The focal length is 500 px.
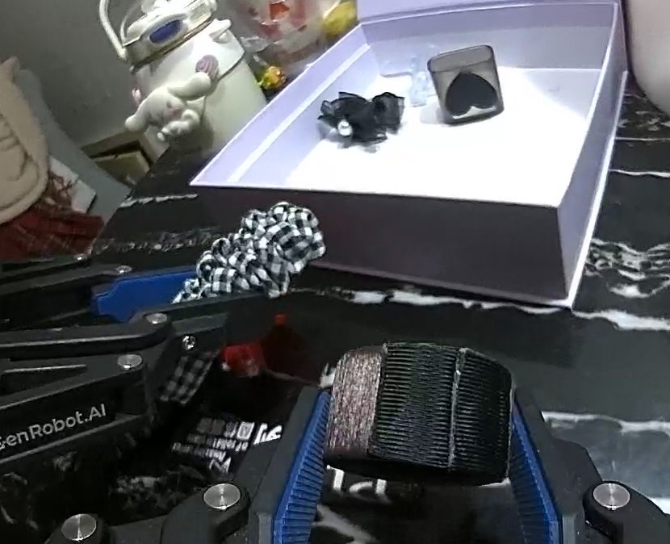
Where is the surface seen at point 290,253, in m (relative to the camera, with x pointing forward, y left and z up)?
(0.188, 0.017, 0.007)

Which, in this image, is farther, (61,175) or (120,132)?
(120,132)

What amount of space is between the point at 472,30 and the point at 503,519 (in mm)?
339

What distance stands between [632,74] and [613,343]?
0.753 ft

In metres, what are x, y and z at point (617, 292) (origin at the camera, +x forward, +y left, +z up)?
(0.192, -0.123, -0.009)

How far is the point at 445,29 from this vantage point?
0.35m

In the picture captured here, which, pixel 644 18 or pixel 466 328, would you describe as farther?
pixel 644 18

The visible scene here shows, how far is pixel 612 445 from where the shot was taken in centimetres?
15.2

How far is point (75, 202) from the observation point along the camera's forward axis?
0.93 m

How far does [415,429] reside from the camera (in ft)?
0.30

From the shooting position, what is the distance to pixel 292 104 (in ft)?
1.16

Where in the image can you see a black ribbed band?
(424, 416)

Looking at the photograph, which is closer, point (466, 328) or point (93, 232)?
point (466, 328)

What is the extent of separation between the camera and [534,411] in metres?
0.09

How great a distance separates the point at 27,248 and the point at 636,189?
98.5cm

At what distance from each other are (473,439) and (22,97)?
3.576 feet

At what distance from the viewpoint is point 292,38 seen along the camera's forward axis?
1.612ft

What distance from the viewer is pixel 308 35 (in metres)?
0.50
